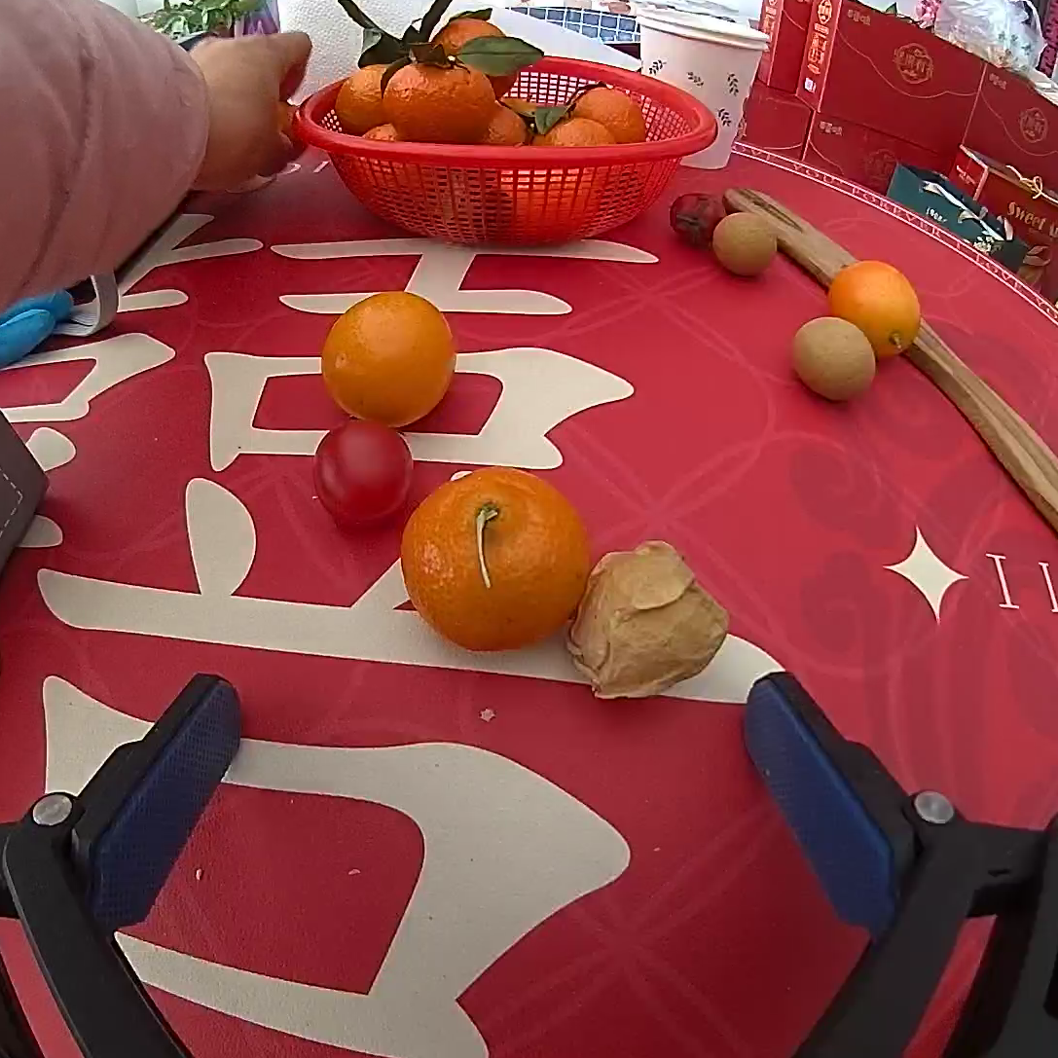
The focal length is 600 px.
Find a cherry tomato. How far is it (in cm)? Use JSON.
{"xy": [361, 472], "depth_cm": 12.6}
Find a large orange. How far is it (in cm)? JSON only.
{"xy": [496, 555], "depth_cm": 9.9}
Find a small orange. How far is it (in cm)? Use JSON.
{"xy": [870, 292], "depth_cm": 15.8}
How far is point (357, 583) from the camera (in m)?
0.129
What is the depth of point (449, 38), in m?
0.183
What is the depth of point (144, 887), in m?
0.064
